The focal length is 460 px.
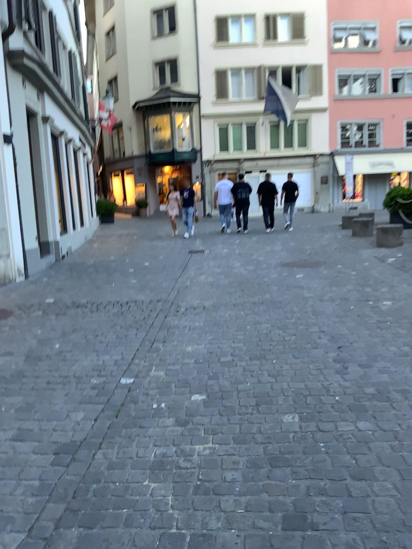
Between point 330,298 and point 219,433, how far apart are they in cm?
287

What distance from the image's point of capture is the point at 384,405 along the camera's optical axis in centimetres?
250

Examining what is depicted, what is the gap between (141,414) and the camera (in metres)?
2.62

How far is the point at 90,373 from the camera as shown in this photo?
3254 mm

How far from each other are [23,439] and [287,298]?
3.21 metres

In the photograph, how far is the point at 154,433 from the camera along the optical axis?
2389 millimetres

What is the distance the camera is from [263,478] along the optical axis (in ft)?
6.36

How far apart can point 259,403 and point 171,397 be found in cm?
55

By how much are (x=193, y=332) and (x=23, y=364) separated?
1.42m

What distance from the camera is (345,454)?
2.07 meters

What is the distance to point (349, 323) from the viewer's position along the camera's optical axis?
4023 millimetres

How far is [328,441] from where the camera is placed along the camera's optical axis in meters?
2.18

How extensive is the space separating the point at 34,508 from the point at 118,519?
38 cm

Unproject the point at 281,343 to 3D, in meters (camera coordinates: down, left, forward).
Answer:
(0.59, -0.60, 3.63)

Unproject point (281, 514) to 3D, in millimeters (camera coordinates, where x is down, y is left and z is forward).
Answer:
(928, -286, 1723)

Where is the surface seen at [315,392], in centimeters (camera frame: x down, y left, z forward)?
(74, -66, 272)

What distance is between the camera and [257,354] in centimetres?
344

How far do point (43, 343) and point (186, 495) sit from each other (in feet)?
8.12
